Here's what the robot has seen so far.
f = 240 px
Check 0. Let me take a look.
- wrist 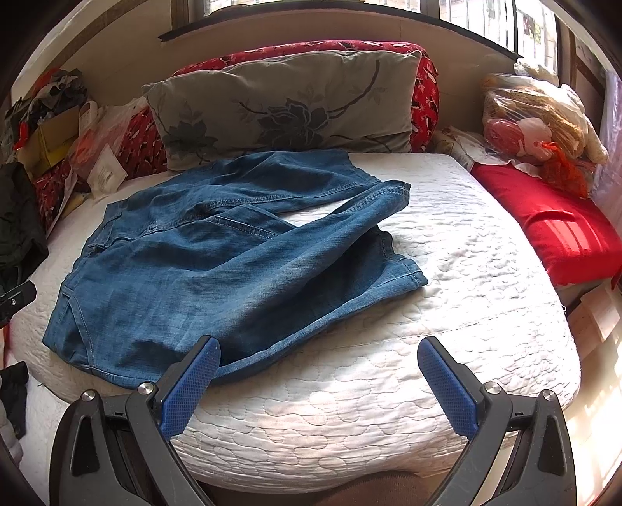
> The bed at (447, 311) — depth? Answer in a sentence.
The distance from the camera to the bed at (447, 311) is 0.223 meters.
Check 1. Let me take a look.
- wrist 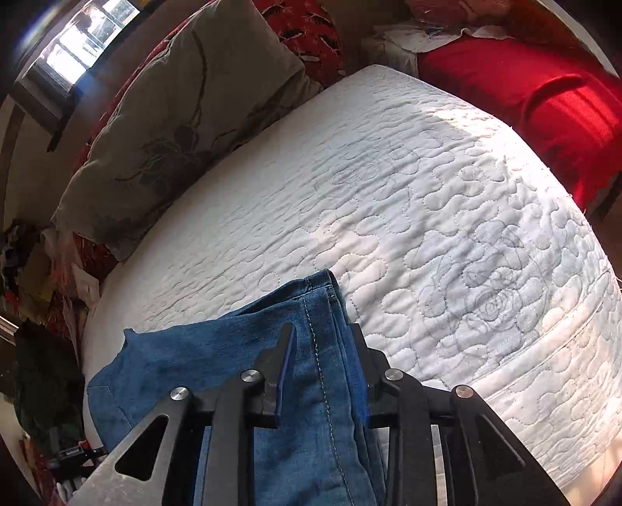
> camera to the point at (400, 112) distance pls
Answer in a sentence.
Along the camera's viewing axis, the point at (400, 112) is 0.215 meters out.
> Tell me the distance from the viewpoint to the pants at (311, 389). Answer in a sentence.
The pants at (311, 389) has a depth from the camera of 0.138 meters.
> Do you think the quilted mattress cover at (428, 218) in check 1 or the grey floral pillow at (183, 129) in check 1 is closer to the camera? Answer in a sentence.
The nearer to the camera, of the quilted mattress cover at (428, 218) in check 1 and the grey floral pillow at (183, 129) in check 1, is the quilted mattress cover.
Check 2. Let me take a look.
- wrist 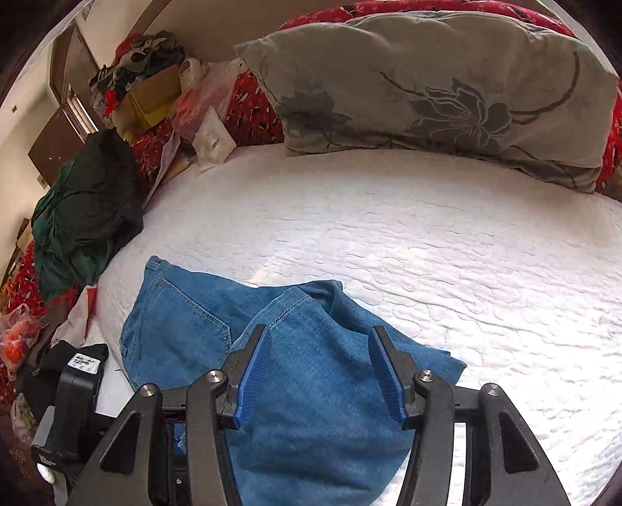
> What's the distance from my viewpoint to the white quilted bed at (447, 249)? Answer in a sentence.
The white quilted bed at (447, 249) appears at a camera distance of 0.226 meters.
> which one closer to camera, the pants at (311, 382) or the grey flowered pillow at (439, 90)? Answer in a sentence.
Of the pants at (311, 382) and the grey flowered pillow at (439, 90), the lower depth value goes to the pants.
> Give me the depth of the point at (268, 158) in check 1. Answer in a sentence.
Looking through the camera, the point at (268, 158) in check 1 is about 0.298 meters away.
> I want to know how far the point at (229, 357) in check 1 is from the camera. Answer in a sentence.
The point at (229, 357) in check 1 is at a depth of 0.166 meters.
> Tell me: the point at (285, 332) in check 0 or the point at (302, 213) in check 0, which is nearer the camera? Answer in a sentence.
When the point at (285, 332) in check 0 and the point at (302, 213) in check 0 are compared by distance to the camera, the closer is the point at (285, 332) in check 0.
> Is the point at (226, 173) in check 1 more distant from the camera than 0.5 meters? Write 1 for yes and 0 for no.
0
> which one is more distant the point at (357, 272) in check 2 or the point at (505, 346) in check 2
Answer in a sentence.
Checking the point at (357, 272) in check 2 against the point at (505, 346) in check 2, the farther from the camera turns out to be the point at (357, 272) in check 2.
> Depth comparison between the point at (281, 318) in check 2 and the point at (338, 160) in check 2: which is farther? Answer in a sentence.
Out of the point at (281, 318) in check 2 and the point at (338, 160) in check 2, the one further from the camera is the point at (338, 160) in check 2.
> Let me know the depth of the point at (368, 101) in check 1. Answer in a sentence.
Measured from the camera, the point at (368, 101) in check 1 is 0.252 meters away.
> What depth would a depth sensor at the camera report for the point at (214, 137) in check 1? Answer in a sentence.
Relative to the camera, the point at (214, 137) in check 1 sits at a depth of 0.349 meters.
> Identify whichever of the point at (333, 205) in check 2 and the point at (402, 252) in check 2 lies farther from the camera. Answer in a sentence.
Comparing the point at (333, 205) in check 2 with the point at (402, 252) in check 2, the object at greater depth is the point at (333, 205) in check 2.
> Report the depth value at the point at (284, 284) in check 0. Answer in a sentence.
From where the picture was taken, the point at (284, 284) in check 0 is about 0.199 meters away.
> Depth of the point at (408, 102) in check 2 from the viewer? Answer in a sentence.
Along the camera's viewing axis, the point at (408, 102) in check 2 is 0.273 meters out.
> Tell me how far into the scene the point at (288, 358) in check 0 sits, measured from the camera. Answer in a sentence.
The point at (288, 358) in check 0 lies at roughly 0.203 meters from the camera.
